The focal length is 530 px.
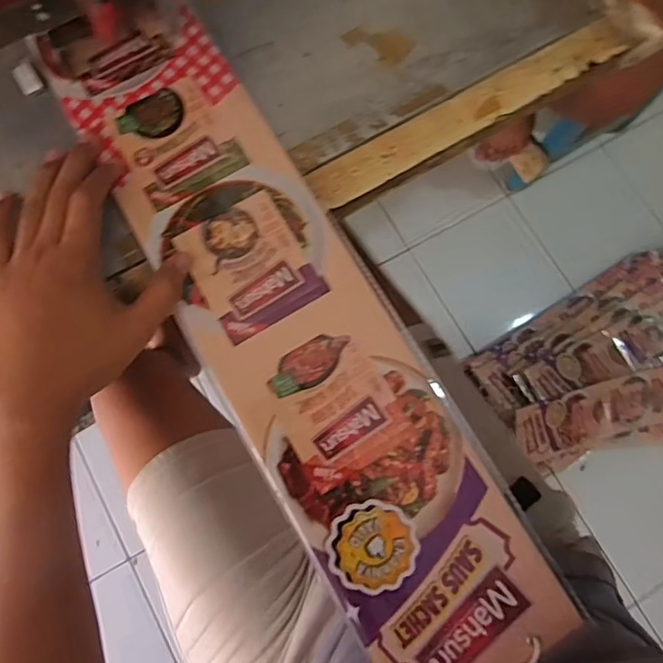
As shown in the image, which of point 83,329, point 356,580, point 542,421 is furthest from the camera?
point 542,421

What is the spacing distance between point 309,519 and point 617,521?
1.21m

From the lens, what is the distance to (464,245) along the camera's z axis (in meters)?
1.38

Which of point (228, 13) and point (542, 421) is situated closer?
point (228, 13)

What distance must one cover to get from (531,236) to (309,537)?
1.24 meters

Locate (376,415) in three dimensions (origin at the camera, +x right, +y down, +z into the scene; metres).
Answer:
(0.028, 0.055, 0.365)

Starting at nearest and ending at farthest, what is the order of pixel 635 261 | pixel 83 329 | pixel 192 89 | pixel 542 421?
pixel 83 329, pixel 192 89, pixel 542 421, pixel 635 261

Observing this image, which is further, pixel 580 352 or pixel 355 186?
pixel 580 352

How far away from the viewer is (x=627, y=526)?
1324 millimetres

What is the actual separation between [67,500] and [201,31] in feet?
1.16

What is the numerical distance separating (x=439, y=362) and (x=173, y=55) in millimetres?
407

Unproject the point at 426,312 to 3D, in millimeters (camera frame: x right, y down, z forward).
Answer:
(226, -52, 1344)

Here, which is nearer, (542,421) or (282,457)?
(282,457)

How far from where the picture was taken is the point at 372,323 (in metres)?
0.37

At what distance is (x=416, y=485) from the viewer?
1.185 feet

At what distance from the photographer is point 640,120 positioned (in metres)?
1.43

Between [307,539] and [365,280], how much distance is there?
0.569 feet

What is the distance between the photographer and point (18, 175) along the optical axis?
0.35 m

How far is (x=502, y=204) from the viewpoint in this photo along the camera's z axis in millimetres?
1406

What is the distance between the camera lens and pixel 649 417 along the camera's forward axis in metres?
1.31

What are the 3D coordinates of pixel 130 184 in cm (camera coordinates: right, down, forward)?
(-14.5, -10.6, 36.3)

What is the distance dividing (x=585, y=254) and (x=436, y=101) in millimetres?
1152

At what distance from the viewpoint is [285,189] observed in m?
0.38
